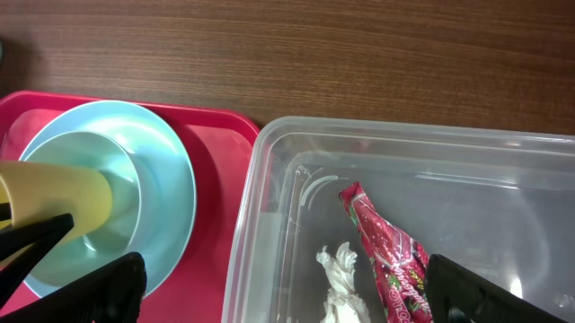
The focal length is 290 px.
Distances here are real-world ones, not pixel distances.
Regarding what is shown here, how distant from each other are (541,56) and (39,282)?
46.4cm

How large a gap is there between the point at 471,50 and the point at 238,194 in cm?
23.8

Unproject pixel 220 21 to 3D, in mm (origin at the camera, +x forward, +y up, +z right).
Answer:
(289, 138, -64)

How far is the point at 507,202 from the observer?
0.734 ft

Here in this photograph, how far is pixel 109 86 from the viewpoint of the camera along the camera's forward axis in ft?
0.96

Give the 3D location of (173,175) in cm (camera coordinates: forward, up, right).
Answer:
(25.5, -1.3, -9.7)

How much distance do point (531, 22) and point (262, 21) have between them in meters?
0.24

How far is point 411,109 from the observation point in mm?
250

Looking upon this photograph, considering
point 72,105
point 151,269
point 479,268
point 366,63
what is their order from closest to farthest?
point 479,268
point 151,269
point 366,63
point 72,105

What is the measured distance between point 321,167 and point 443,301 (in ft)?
0.54

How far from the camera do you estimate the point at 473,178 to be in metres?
0.23

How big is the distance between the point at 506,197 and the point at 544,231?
3.4 centimetres

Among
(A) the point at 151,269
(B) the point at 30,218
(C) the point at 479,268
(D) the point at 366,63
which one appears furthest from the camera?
(D) the point at 366,63

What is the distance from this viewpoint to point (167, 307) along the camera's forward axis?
0.816 feet

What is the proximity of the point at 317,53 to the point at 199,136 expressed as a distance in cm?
13.4

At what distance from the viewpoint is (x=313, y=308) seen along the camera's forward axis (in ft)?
0.76

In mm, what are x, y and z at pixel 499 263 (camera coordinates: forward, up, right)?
(218, -78, 162)

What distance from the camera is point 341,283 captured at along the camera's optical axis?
20.8 centimetres

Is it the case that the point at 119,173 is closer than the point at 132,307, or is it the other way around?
the point at 132,307

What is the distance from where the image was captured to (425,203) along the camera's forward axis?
0.23 meters

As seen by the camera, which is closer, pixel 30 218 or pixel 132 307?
pixel 132 307

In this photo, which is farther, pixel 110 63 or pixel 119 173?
pixel 110 63

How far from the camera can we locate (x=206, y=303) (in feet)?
0.80
